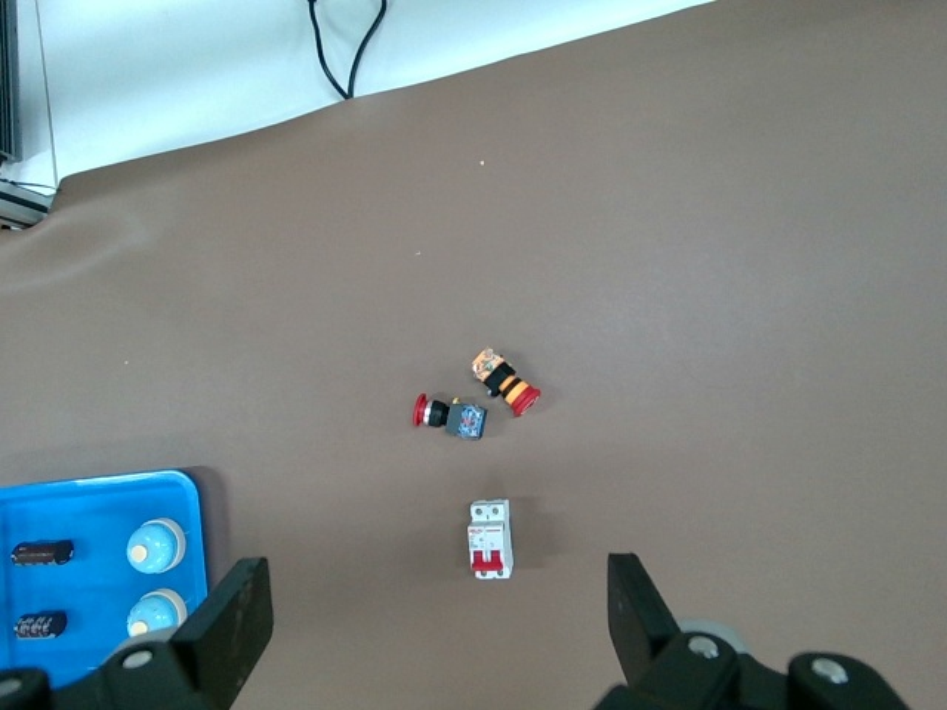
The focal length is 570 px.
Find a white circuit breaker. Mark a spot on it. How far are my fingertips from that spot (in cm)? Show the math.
Where the fingertips would meet: pixel (438, 565), depth ≈ 16.4 cm
White circuit breaker: pixel (489, 531), depth ≈ 57.6 cm
Forward = object depth - fingertip depth = 57.6 - 16.4 = 41.2 cm
Right of the fingertips ≈ 2.3 cm
Down from the fingertips ≈ 11.6 cm
Straight-line distance = √(forward² + right² + down²) = √(41.2² + 2.3² + 11.6²) = 42.9 cm
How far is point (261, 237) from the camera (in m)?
0.70
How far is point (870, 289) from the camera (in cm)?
58.3
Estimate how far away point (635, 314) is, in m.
0.62
